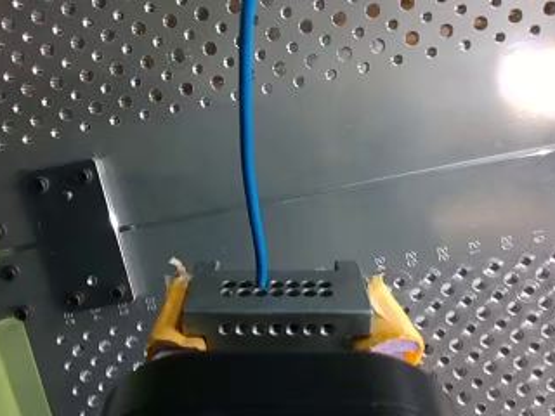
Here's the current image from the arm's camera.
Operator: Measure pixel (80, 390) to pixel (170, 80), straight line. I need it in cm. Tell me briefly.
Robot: It comes to 23.1 cm.
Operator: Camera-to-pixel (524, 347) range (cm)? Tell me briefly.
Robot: I'd estimate 35.1 cm.
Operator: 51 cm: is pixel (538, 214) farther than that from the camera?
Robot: no
